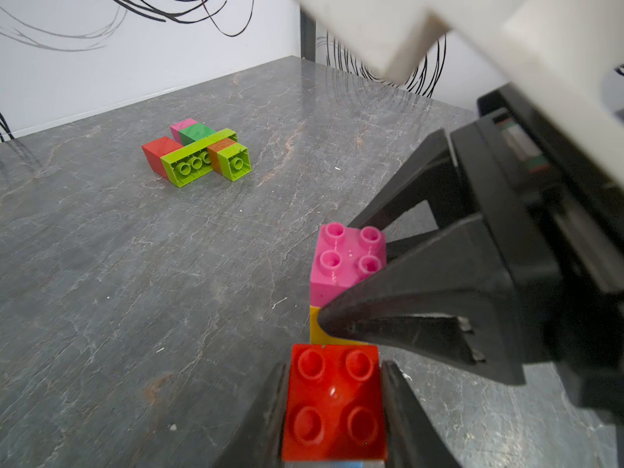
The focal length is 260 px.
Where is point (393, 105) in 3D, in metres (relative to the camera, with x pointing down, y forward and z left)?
(-0.241, 0.516, -0.165)

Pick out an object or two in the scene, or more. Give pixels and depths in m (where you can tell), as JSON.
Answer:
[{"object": "red brick", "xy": [336, 401], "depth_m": 0.084}, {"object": "pink brick", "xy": [346, 259], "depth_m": 0.112}, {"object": "yellow brick", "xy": [318, 333]}]

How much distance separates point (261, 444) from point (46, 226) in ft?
1.142

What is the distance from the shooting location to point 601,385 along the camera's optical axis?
5.5cm

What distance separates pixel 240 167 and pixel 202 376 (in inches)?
9.12

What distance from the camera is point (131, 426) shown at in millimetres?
175

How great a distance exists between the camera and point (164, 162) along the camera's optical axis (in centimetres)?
31.9

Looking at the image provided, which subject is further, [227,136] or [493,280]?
[227,136]

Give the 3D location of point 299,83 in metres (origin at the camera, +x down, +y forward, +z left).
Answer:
(-0.306, 0.577, 0.024)

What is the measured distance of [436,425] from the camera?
0.167m

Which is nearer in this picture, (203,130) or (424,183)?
(424,183)

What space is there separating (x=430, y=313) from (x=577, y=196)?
0.047m

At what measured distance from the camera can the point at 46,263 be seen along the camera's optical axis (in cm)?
26.0

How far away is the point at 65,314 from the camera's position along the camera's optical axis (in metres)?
0.227

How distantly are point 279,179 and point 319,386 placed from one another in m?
0.289

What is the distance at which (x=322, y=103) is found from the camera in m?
0.514

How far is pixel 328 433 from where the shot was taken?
0.079m

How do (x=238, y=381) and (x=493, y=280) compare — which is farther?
(x=238, y=381)
